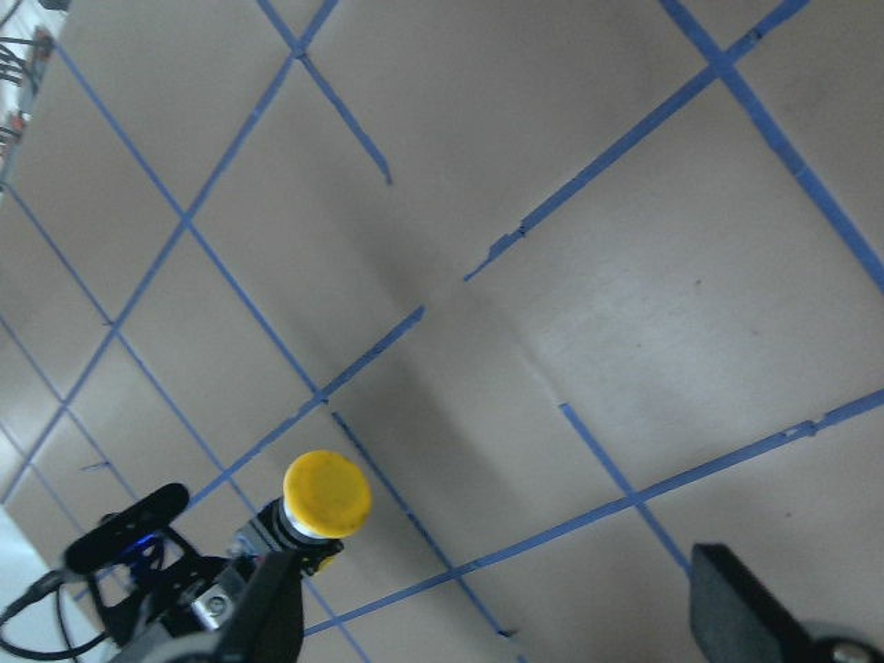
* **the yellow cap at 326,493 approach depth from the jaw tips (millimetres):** 284
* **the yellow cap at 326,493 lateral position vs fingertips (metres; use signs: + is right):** -0.10
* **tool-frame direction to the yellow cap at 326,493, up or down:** down
